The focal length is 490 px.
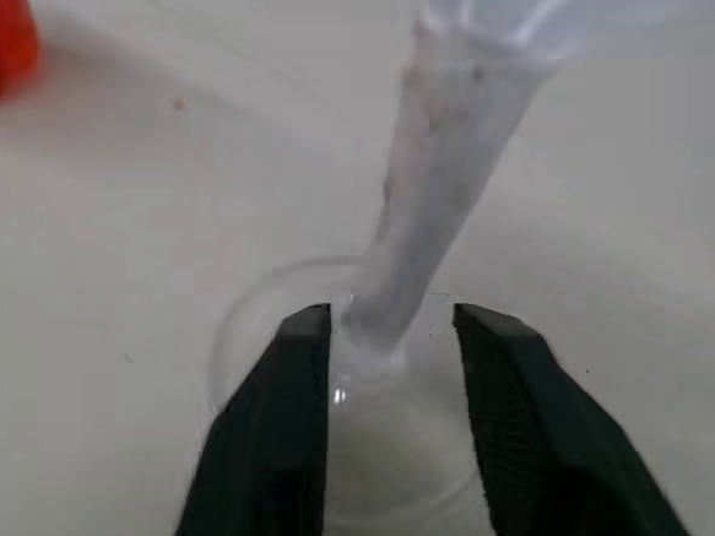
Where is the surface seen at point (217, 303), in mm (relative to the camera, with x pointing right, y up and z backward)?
(-40, -10, -138)

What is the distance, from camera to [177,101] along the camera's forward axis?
7.93 inches

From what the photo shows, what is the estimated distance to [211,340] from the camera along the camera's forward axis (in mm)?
131

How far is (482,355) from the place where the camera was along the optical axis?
0.270ft

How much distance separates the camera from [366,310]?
11.2 centimetres

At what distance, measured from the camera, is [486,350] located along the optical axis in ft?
0.27

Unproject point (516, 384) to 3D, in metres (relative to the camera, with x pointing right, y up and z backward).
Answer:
(0.023, -0.017, -0.070)

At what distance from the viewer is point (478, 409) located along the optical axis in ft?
0.27

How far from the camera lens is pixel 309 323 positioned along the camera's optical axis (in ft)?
0.27

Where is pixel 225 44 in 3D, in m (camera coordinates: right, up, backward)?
(-0.062, 0.104, -0.225)

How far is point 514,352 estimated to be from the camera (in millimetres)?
74

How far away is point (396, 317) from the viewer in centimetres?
10.8
